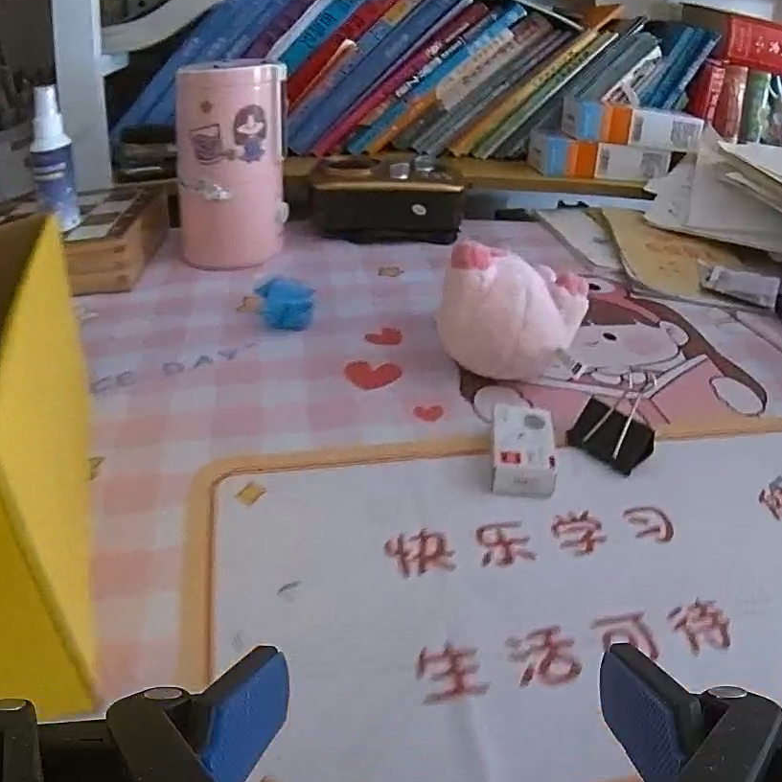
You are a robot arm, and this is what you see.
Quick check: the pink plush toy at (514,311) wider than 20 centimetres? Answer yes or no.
no
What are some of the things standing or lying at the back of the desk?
Books, small boxes, papers, a spray bottle
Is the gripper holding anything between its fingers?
No, there is nothing between the gripper's fingers.
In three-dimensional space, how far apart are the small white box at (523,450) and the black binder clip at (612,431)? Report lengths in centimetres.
5
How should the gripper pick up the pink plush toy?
Gently, around its soft body
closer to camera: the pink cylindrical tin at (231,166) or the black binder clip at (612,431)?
black binder clip
